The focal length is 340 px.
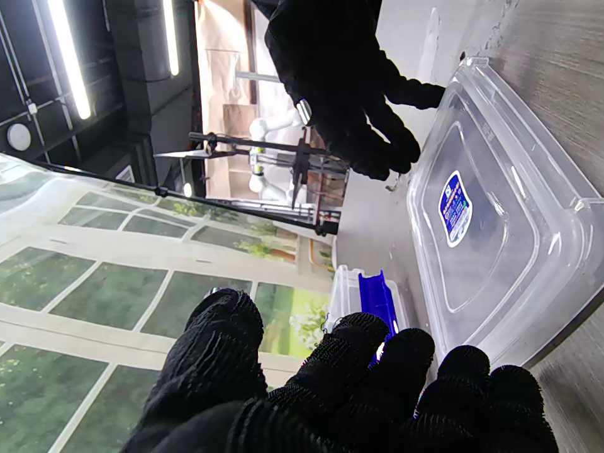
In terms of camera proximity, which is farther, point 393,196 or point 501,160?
point 393,196

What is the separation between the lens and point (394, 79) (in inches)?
11.73

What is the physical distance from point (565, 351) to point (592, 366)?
0.013 metres

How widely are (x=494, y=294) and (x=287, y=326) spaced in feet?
2.151

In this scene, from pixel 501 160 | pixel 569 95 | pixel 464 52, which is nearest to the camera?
pixel 569 95

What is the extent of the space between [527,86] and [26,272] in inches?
36.66

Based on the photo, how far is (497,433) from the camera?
0.087 metres

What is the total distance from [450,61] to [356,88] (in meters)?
0.089

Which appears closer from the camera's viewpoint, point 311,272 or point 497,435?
point 497,435

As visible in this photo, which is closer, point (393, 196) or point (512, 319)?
point (512, 319)

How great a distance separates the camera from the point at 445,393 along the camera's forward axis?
0.099 meters

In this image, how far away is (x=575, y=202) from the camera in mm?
132

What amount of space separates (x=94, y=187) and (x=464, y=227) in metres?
1.187

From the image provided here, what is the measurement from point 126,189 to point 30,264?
42.1 centimetres

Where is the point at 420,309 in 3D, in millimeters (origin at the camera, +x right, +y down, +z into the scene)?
(101, 71, 282)

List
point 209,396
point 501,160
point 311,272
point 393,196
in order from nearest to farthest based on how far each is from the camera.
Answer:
point 209,396
point 501,160
point 393,196
point 311,272

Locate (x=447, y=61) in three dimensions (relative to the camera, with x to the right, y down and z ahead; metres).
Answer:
(0.131, -0.148, 0.305)

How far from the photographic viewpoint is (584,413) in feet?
0.373

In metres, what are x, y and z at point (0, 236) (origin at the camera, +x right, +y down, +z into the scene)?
(-0.695, 0.026, 0.847)

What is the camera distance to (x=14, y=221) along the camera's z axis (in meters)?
0.908

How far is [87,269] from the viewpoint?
81.5 centimetres

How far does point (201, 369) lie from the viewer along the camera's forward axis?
74mm

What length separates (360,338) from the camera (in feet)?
0.356
